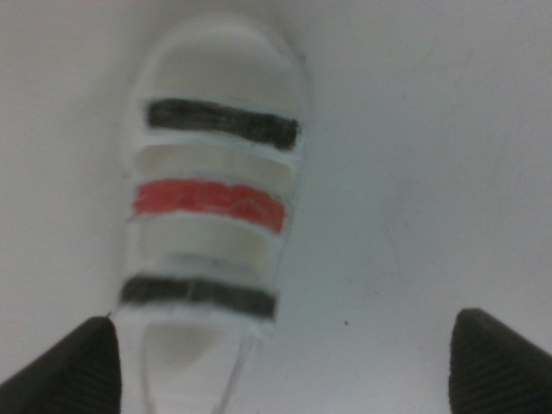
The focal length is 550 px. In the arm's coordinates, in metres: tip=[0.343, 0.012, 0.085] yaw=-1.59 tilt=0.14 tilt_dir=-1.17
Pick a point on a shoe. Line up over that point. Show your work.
Shoe: at (212, 207)
Where the gripper would land: (262, 287)
Error right in the image ≈ -0.012 m
Error up in the image ≈ 0.024 m
Image right, in the arm's axes = (cos(yaw), sin(yaw)) = (cos(-1.59), sin(-1.59)) = (-0.019, -1.000)
Image up, in the arm's axes = (-sin(yaw), cos(yaw)) = (1.000, -0.019)
Move = error right · image right + error up · image up = -0.012 · (-0.019, -1.000) + 0.024 · (1.000, -0.019) = (0.024, 0.012) m
Goal = tip + move = (0.343, 0.012) + (0.024, 0.012) = (0.367, 0.024) m
Distance to move = √(0.024² + 0.012²) = 0.027 m
Lined up already (within 0.02 m)? 0.027 ≥ 0.02, so no
